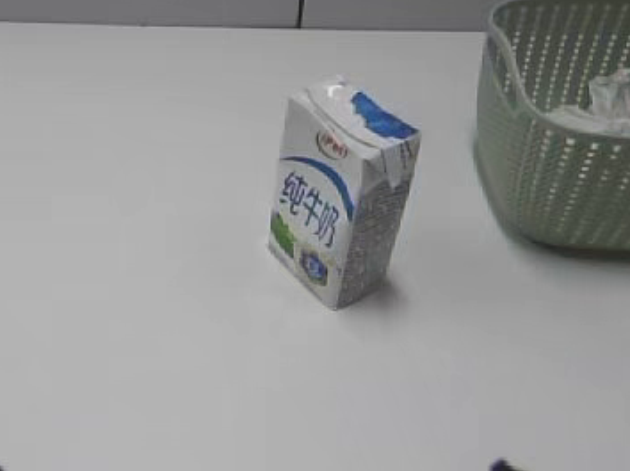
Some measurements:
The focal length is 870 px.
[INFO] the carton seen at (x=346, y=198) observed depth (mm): 435
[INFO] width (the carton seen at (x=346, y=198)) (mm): 74
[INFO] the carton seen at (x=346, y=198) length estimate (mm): 115
